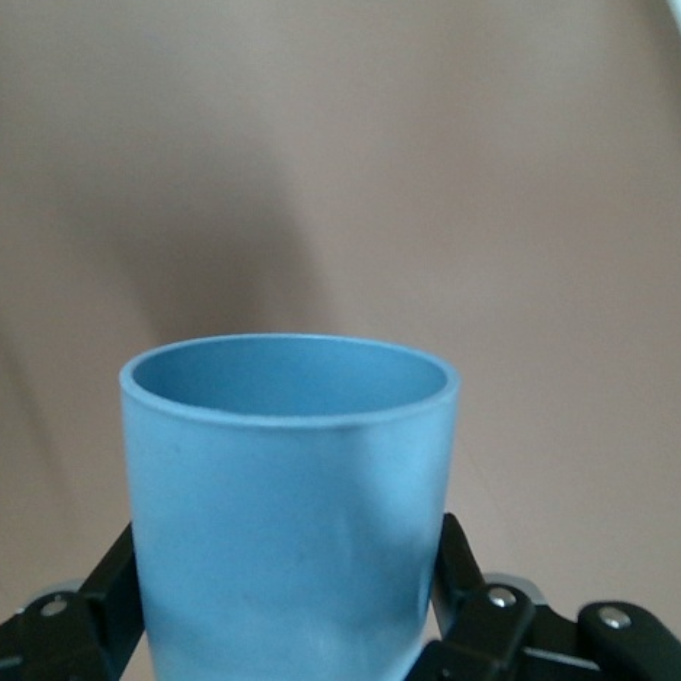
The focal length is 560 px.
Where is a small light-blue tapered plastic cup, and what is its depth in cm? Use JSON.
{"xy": [288, 456], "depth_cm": 10.7}
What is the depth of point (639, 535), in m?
0.35
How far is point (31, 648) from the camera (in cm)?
9.8
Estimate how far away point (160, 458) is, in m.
0.12
